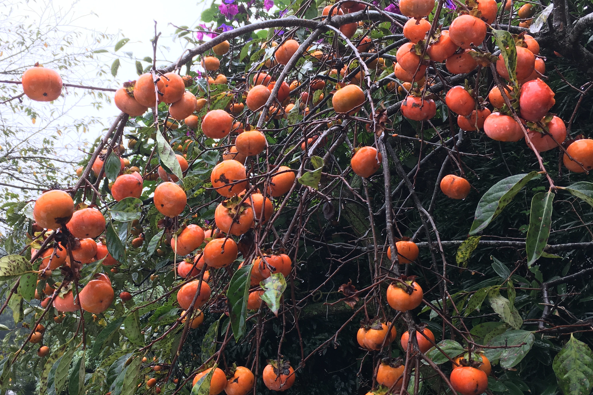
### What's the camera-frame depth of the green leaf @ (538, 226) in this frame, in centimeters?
82.8 cm

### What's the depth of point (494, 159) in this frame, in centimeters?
122.3 cm

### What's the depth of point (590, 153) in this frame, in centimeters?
88.3 cm

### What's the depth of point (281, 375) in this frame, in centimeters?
97.4 cm

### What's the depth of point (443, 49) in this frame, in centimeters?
92.3 cm

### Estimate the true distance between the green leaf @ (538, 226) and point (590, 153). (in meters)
0.172 m

